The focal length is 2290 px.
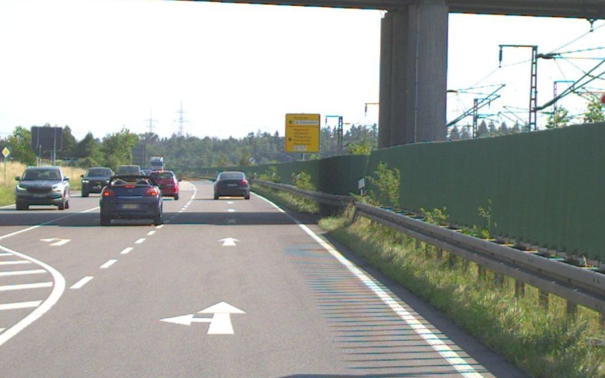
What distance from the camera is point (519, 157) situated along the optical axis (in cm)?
2725

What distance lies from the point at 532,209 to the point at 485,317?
367 centimetres

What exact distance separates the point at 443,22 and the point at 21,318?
154 ft

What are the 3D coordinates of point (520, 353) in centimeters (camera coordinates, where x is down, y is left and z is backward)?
(135, -180, -1893)

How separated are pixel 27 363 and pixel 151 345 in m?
2.02

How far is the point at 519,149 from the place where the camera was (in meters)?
27.4

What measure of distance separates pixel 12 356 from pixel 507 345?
4.27 metres

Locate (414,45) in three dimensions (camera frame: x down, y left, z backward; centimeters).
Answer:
(-470, -368, -7516)

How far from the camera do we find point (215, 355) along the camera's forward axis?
1836cm

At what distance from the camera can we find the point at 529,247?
23.0 metres

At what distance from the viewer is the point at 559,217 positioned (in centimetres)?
2341

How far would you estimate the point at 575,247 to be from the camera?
73.1 ft

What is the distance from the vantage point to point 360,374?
54.9ft

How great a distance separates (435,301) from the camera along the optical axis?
2571 centimetres

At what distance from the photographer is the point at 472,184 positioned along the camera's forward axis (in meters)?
33.0

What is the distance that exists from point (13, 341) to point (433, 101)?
49755 mm

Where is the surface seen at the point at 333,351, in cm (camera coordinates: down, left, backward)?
(133, -25, -1886)
